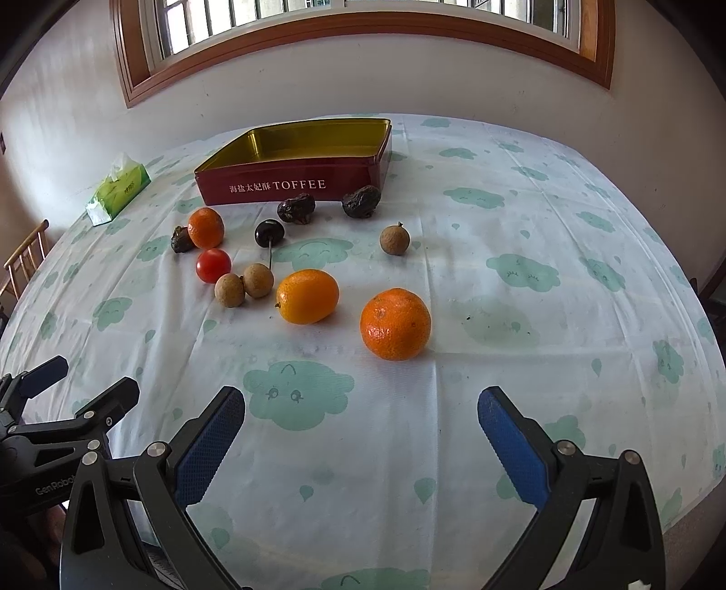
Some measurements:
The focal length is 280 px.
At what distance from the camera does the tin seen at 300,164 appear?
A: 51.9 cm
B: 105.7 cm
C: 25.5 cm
C

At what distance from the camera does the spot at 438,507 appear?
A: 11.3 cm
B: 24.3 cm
A

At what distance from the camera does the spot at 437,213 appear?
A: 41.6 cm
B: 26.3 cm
B

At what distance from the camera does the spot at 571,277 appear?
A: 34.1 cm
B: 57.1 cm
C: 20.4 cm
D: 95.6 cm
C

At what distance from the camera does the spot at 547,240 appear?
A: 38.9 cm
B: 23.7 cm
B

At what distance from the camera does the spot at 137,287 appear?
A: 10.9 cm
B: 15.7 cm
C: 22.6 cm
C

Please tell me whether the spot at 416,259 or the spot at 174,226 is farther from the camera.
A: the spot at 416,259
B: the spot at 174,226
B

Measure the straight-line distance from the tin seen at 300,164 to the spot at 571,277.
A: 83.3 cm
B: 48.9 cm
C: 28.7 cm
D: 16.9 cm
C

